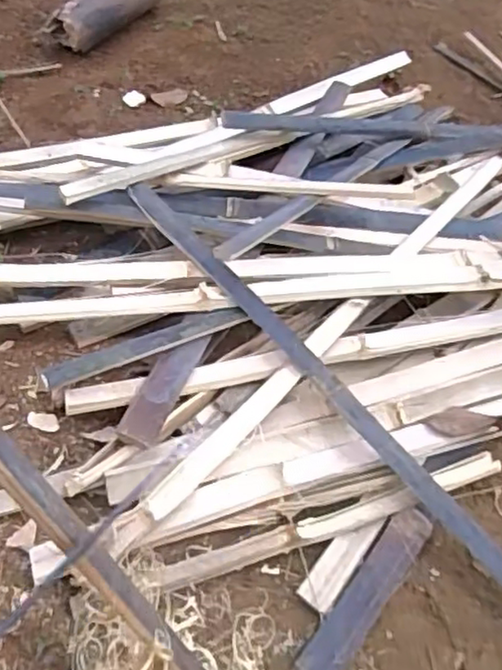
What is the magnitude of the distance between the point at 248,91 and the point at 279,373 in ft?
2.529

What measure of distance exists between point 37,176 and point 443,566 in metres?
0.764

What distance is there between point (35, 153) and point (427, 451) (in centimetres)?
76.7

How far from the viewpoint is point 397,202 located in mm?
1084

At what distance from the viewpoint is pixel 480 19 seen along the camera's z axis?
1.785 m

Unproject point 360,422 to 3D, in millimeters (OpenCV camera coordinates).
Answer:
(122, 94, 811)

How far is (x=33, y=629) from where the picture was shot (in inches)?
26.22

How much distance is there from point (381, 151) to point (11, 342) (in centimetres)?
72.5

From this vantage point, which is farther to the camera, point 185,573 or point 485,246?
point 485,246

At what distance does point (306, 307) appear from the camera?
91.0cm

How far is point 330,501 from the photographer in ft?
2.620

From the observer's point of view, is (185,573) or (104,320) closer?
(185,573)

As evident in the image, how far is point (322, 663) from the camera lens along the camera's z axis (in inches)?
28.32

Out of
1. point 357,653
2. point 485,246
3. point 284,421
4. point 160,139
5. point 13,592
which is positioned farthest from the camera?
point 160,139

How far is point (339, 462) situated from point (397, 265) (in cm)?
28.5

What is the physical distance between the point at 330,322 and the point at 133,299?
0.883ft

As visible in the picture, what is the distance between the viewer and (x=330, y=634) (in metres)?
0.736

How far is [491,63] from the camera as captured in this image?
1.578 metres

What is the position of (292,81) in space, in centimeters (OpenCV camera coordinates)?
(8.9, -58.3, 138.4)

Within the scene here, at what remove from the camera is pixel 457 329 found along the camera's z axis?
955 mm

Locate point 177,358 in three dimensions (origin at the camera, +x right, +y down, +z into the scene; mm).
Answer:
(-98, 23, 802)

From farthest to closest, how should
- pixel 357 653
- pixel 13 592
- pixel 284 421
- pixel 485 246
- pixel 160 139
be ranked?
pixel 160 139, pixel 485 246, pixel 284 421, pixel 357 653, pixel 13 592

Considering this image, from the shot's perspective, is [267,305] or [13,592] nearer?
[13,592]
